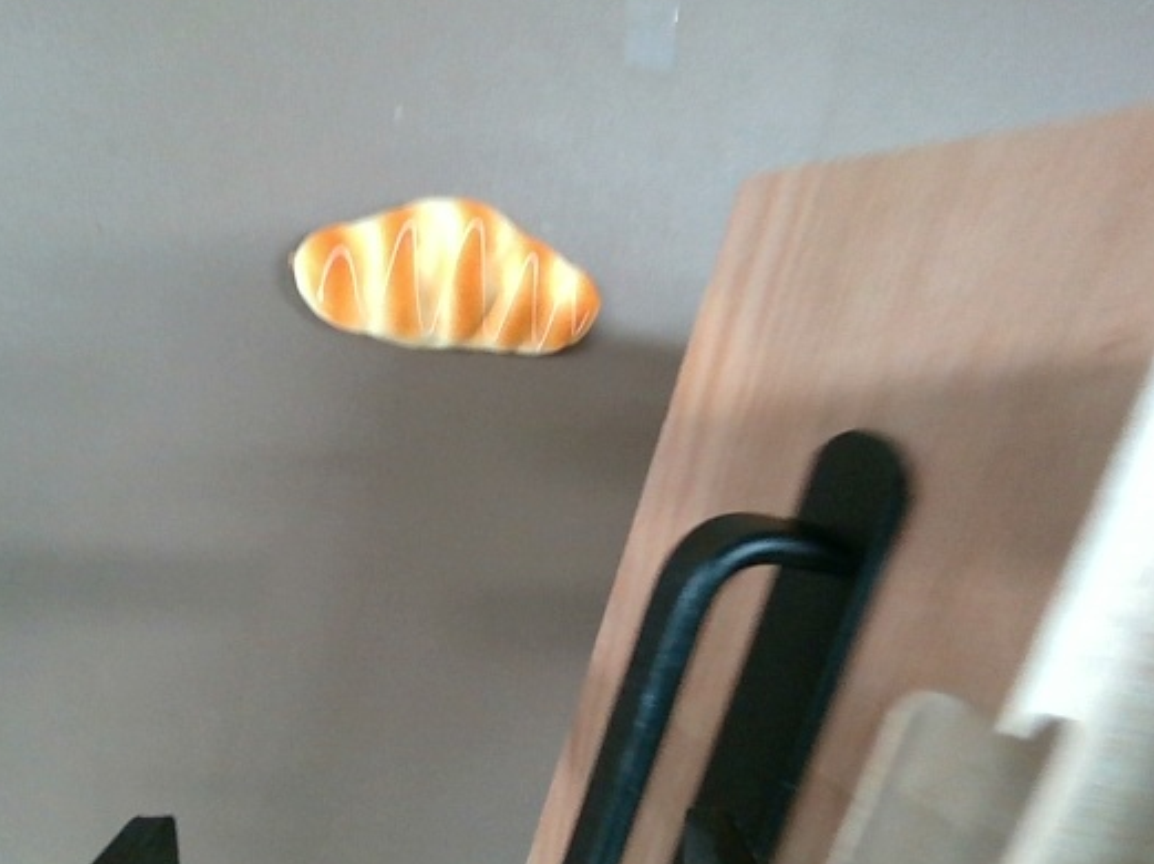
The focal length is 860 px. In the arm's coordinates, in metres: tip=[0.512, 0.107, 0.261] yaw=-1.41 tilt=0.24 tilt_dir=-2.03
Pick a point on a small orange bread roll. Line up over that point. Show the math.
Small orange bread roll: at (430, 271)
Going straight down, the gripper lands at: (352, 463)
Error right in the picture ≈ 0.035 m
Error up in the picture ≈ 0.087 m
Picture right, in the arm's axes = (cos(yaw), sin(yaw)) = (cos(-1.41), sin(-1.41)) = (0.160, -0.987)
Picture up, in the arm's axes = (-sin(yaw), cos(yaw)) = (0.987, 0.160)
Move = error right * picture right + error up * picture up = 0.035 * (0.160, -0.987) + 0.087 * (0.987, 0.160) = (0.091, -0.021) m
Goal = tip + move = (0.512, 0.107) + (0.091, -0.021) = (0.603, 0.086) m
Distance to move = sqrt(0.091^2 + (-0.021)^2) = 0.093 m
Lined up to begin with (within 0.02 m)? 0.093 >= 0.02, so no
